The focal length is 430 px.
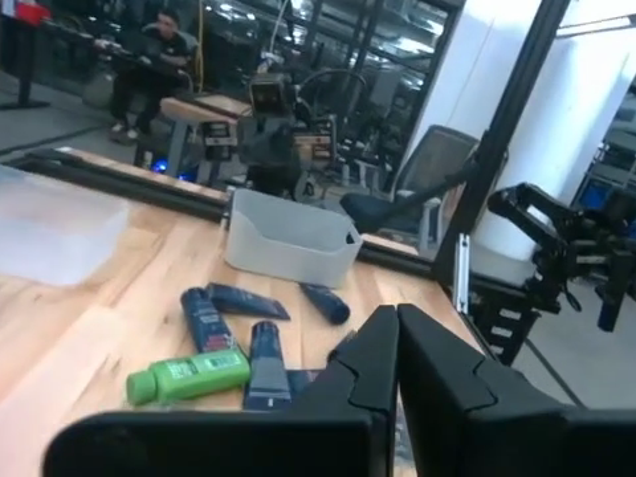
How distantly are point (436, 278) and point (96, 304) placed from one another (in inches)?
22.86

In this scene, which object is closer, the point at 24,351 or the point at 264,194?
the point at 24,351

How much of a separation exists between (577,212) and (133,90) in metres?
4.219

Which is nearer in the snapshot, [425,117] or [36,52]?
[425,117]

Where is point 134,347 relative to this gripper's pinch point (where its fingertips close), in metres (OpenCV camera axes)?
(-0.190, 0.081, 0.306)

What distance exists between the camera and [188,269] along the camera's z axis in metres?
0.584

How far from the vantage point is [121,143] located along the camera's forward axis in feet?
13.075

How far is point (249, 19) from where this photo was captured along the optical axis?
12.382ft

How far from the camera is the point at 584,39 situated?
348.4 centimetres

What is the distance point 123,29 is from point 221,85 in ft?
3.348

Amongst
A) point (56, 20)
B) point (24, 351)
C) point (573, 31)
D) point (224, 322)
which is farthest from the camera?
point (56, 20)

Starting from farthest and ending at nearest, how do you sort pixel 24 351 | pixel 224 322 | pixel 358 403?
pixel 224 322
pixel 24 351
pixel 358 403

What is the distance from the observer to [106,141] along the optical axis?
3948 millimetres

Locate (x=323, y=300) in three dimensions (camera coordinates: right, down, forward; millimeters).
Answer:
(9, 83, 577)

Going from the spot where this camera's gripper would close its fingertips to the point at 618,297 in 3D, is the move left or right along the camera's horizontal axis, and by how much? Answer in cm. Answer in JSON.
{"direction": "right", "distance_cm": 49.7}

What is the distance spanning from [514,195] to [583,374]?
2065 mm

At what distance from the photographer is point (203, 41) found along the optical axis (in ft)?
12.797

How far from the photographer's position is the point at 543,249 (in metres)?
0.856

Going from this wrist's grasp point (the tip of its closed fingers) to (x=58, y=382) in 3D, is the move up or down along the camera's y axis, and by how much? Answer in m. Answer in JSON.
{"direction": "down", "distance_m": 0.092}

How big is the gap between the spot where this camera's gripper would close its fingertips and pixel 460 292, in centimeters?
68.0

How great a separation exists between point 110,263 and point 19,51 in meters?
4.728

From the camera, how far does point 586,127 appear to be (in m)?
3.716

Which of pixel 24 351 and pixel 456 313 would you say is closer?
pixel 24 351

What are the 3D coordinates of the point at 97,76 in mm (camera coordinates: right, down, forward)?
(-2035, -1507, 4195)

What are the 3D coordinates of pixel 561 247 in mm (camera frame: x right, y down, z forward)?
(481, 17, 803)

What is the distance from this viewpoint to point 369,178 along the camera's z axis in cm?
303.0

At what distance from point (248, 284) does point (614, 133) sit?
4507 mm
